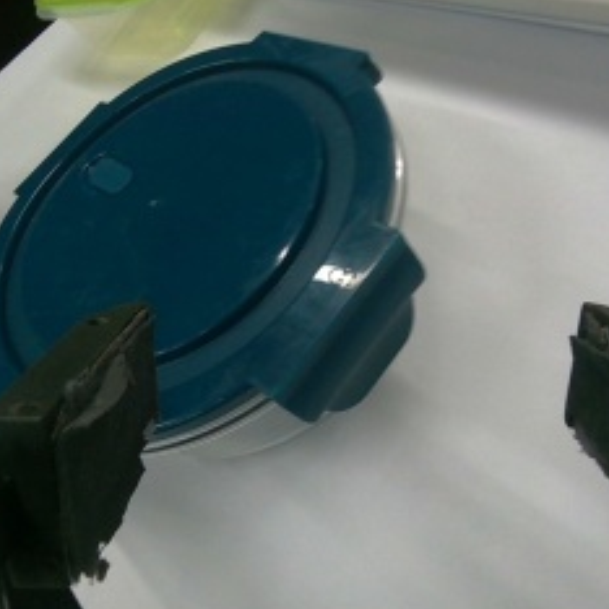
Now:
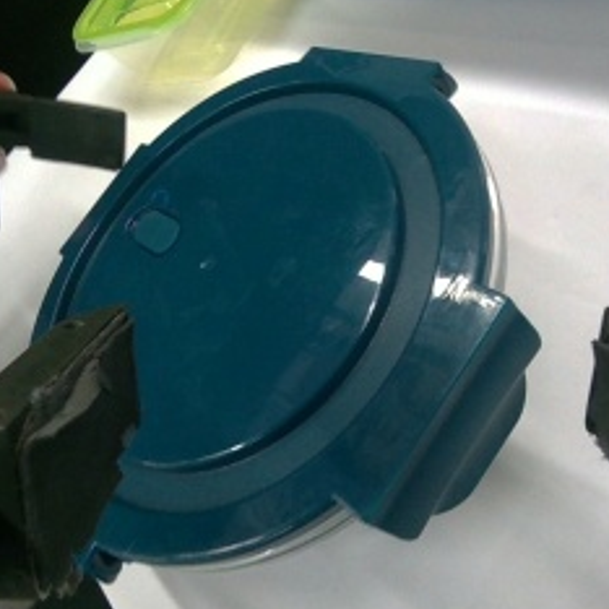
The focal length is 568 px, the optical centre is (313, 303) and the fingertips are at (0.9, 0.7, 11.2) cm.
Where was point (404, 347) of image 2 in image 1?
[316, 269]
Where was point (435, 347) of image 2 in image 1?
[341, 268]
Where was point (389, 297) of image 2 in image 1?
[307, 233]
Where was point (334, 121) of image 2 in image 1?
[276, 93]
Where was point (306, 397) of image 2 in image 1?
[233, 307]
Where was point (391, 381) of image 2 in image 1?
[304, 293]
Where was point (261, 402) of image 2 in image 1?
[195, 311]
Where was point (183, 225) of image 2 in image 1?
[135, 171]
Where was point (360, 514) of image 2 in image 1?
[270, 393]
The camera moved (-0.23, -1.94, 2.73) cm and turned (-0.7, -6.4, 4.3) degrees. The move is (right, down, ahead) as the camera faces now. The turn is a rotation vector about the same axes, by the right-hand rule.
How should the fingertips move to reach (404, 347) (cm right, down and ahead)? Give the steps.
Match in image 1: (316, 269)
Lens distortion: small
Corrected for the turn = (316, 269) rotated by (0.7, 6.4, -4.3) degrees = (377, 259)
Disparity in y = 259 - 347 = -88 px
Pixels from centre = 259 - 303 = -44 px
Depth = (focal length * move down - pixels from centre * move ahead) / disparity = (568 * (-1.94) - (-44) * 2.73) / (-88) = (-1101.92 - (-120.12)) / (-88) = -981.8 / (-88) = 11.2 cm
Right of the camera = (x - centre x) * depth / focal length = (404 - 313) * 11.2 / 568 = 1.8 cm
Down from the camera = (y - centre y) * depth / focal length = (347 - 303) * 11.2 / 568 = 0.9 cm
Offset = (right, down, depth) - fingertips = (1.8, 0.9, 11.2) - (0.9, 0.7, 11.2) = (0.9, 0.2, 0.0) cm
Would the fingertips close on that exact spot? yes
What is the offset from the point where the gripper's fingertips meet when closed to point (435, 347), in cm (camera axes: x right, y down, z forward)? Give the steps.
Match in image 1: (341, 268)
Lens distortion: small
Corrected for the turn = (341, 268) rotated by (0.7, 6.4, -4.3) degrees = (402, 256)
Disparity in y = 256 - 347 = -91 px
Pixels from centre = 256 - 303 = -47 px
Depth = (focal length * move down - pixels from centre * move ahead) / disparity = (568 * (-1.94) - (-47) * 2.73) / (-91) = (-1101.92 - (-128.31)) / (-91) = -973.61 / (-91) = 10.7 cm
Right of the camera = (x - centre x) * depth / focal length = (435 - 313) * 10.7 / 568 = 2.3 cm
Down from the camera = (y - centre y) * depth / focal length = (347 - 303) * 10.7 / 568 = 0.8 cm
Offset = (right, down, depth) - fingertips = (2.3, 0.8, 10.7) - (0.9, 0.7, 11.2) = (1.4, 0.1, -0.5) cm
Would the fingertips close on that exact spot? yes
